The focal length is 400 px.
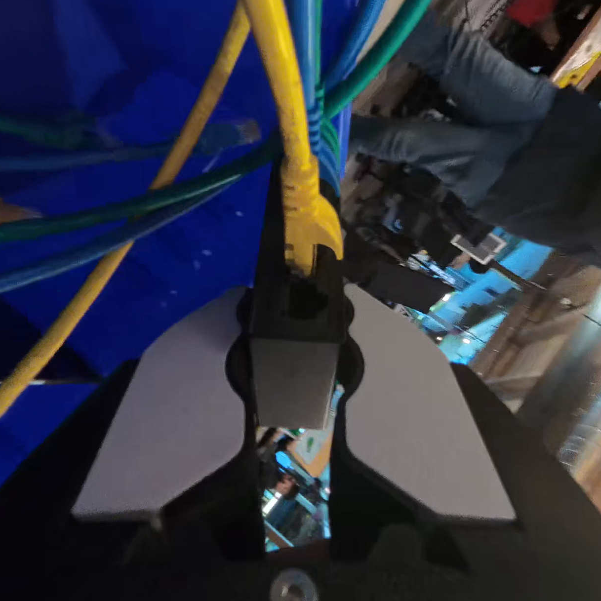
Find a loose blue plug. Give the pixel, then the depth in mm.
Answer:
[234,134], 156 mm

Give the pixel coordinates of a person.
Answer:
[568,164]

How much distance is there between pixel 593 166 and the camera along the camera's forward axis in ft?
3.87

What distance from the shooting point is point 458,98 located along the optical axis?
1448 mm

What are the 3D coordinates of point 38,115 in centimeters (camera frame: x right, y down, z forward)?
(-10.4, -7.2, 16.0)

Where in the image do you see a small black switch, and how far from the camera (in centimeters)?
(293, 359), 9.9 centimeters

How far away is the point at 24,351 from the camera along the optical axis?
148mm

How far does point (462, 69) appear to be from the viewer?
1379 mm

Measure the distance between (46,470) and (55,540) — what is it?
0.046 ft

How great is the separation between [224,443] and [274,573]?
0.03 metres

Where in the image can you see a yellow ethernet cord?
[303, 216]

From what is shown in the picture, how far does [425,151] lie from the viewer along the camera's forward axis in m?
1.49

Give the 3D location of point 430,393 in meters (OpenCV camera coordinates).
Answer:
(0.028, 0.020, 0.084)

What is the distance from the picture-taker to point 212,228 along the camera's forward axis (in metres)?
0.19

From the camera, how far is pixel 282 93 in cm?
7.0

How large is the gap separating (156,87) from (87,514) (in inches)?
6.89

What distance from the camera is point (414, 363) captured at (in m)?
0.09
